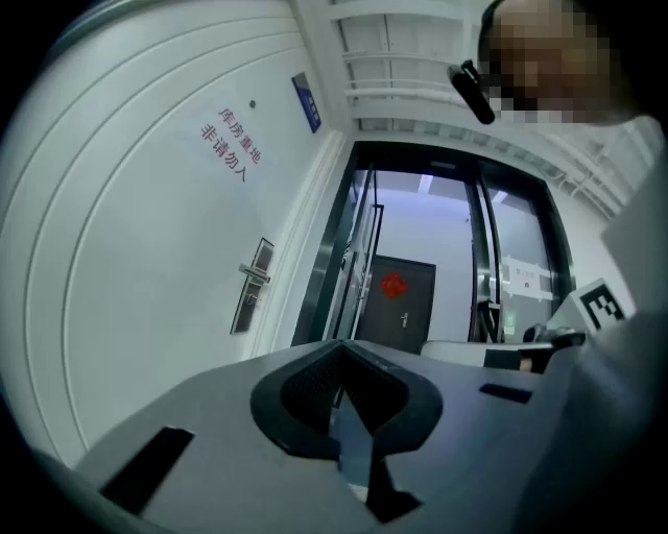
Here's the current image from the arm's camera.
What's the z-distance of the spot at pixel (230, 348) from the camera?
14.9 inches

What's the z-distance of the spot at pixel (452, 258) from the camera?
102.9 inches

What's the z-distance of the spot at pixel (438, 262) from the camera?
104.0 inches

